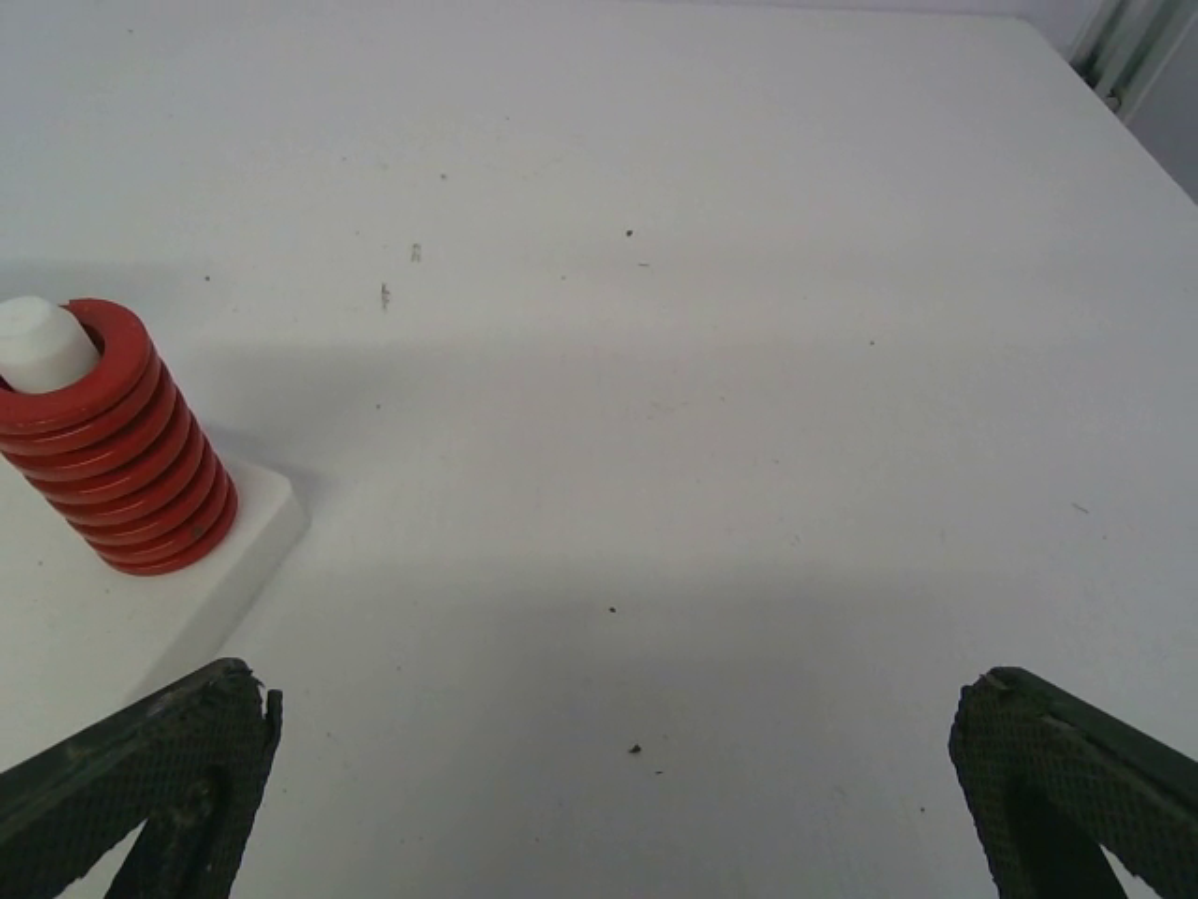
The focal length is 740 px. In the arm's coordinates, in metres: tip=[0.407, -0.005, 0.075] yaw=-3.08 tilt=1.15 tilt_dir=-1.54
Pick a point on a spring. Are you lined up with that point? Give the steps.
Spring: pixel (115, 448)
Going straight down, the gripper lands at: (587, 819)
Gap right in the image ≈ -0.082 m
Gap up in the image ≈ 0.043 m
Image right, in the arm's axes = (cos(yaw), sin(yaw)) = (cos(-3.08), sin(-3.08)) = (-0.998, -0.062)
Image up, in the arm's axes = (-sin(yaw), cos(yaw)) = (0.062, -0.998)
Move = gap right × image right + gap up × image up = -0.082 × (-0.998, -0.062) + 0.043 × (0.062, -0.998) = (0.085, -0.038) m
New position = tip + move = (0.407, -0.005) + (0.085, -0.038) = (0.492, -0.043) m
Length of the move = √(0.085² + (-0.038)²) = 0.093 m
Lined up (within 0.02 m)? 0.093 ≥ 0.02, so no
